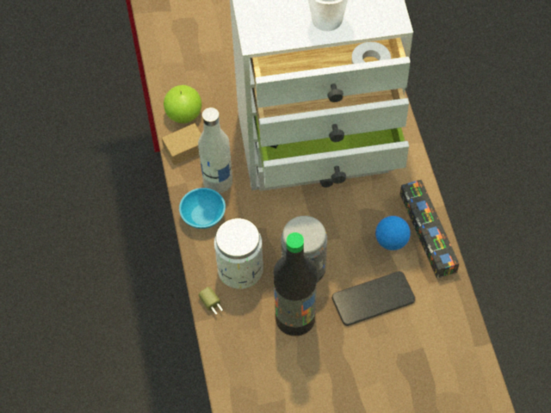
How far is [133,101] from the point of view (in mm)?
3600

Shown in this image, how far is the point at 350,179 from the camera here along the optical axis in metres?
2.330

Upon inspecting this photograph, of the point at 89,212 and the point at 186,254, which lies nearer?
the point at 186,254

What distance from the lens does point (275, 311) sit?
2123mm

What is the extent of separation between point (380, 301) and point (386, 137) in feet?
1.018

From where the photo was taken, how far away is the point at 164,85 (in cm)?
245.8

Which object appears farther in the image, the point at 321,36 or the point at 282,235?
the point at 282,235

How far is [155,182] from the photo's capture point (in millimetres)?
3446

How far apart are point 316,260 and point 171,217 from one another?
4.331ft

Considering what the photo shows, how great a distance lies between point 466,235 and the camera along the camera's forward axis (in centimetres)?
333.7

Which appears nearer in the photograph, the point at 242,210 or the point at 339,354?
the point at 339,354

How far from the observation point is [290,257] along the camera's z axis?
194.2 cm

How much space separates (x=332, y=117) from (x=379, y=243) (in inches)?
12.80

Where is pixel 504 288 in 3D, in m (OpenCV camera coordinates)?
(0.644, 0.232, 3.247)

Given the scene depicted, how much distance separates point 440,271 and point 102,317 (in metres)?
1.317

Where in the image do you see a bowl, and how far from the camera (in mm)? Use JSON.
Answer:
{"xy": [202, 208], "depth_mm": 2296}

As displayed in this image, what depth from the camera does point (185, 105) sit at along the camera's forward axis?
2350mm

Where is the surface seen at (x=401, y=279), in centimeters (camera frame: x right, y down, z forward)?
(24.1, 13.9, 220.3)
